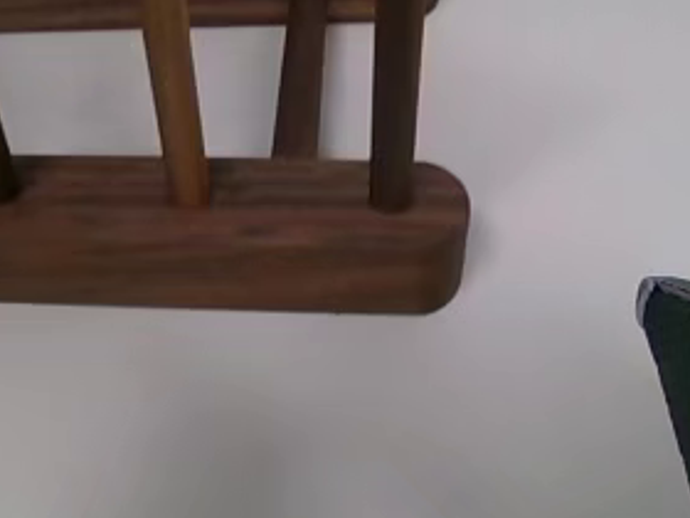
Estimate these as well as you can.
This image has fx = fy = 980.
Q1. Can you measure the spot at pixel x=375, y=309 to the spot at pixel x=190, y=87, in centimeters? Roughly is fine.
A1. 5 centimetres

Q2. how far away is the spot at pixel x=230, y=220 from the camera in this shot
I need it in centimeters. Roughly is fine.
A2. 18 centimetres

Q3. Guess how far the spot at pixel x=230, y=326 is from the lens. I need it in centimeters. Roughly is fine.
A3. 18 centimetres

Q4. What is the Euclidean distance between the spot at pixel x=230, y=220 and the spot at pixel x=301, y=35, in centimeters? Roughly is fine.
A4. 7 centimetres

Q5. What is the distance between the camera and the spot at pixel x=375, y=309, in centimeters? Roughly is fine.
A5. 18 centimetres

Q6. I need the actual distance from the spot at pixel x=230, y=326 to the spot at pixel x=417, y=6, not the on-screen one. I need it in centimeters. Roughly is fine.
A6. 7 centimetres

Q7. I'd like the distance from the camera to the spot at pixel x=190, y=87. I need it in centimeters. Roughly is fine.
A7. 17 centimetres

